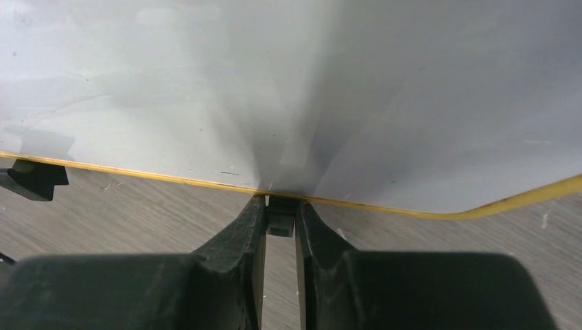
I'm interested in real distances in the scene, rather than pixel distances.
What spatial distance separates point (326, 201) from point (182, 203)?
0.09 meters

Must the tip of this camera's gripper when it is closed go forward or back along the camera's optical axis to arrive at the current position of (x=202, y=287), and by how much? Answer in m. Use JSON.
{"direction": "back", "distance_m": 0.108}

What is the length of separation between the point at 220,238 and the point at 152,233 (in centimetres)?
12.2

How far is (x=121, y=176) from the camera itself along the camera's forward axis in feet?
0.60

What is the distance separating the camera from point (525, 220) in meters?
0.14

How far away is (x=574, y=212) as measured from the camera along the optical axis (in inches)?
5.26

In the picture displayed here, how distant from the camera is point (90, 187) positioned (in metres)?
0.19

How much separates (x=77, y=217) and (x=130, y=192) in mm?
53

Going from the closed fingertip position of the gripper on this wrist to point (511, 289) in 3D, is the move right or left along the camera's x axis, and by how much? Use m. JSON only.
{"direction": "right", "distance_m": 0.028}

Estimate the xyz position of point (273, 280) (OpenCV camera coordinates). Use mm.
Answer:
(-9, 69, 185)

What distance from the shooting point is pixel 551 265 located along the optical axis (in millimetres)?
144

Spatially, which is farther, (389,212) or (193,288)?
(389,212)

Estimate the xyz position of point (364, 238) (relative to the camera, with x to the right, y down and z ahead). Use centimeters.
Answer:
(4.2, 3.8, 16.1)

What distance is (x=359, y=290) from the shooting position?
3.3 centimetres

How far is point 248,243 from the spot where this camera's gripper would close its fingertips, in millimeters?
61

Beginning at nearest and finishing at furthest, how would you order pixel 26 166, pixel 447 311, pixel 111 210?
pixel 447 311
pixel 26 166
pixel 111 210

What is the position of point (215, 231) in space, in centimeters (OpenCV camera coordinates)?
(-4.4, 3.8, 18.1)

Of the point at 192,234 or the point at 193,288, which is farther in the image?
the point at 192,234

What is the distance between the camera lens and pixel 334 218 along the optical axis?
163mm

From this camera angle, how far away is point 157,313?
0.03 m

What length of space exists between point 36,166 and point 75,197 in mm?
37

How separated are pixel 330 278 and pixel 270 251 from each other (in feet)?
0.45

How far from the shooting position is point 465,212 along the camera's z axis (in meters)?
0.15

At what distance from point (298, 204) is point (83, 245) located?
17.2 cm

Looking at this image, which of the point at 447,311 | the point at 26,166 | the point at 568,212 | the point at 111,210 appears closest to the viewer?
the point at 447,311

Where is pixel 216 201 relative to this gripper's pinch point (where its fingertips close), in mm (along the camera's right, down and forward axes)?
(-38, 1, 24)

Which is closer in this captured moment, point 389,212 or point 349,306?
point 349,306
